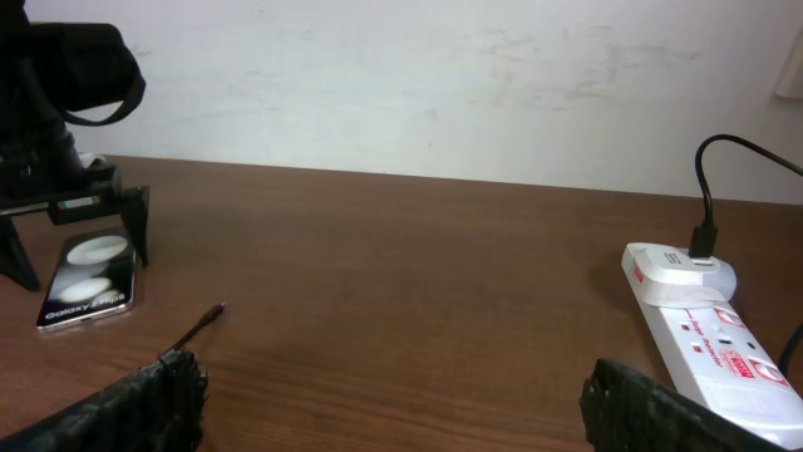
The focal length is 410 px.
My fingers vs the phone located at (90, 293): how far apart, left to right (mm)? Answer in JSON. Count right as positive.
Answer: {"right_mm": -292}
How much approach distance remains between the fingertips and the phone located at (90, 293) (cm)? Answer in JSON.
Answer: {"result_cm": 24.6}
